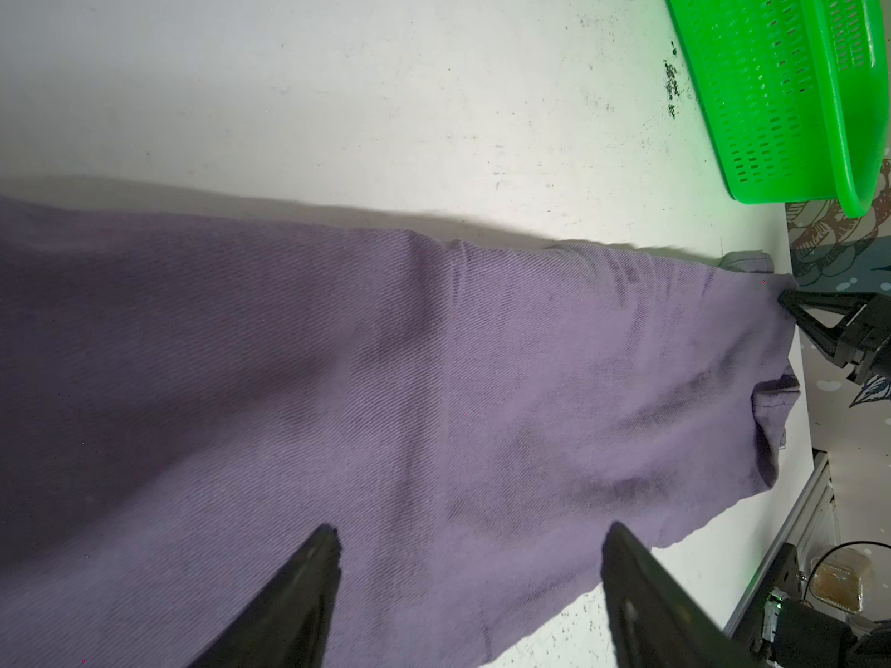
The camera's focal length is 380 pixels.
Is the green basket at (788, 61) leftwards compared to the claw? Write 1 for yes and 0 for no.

0

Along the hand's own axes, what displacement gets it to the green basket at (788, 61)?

253 mm right, 130 mm up and 290 mm forward

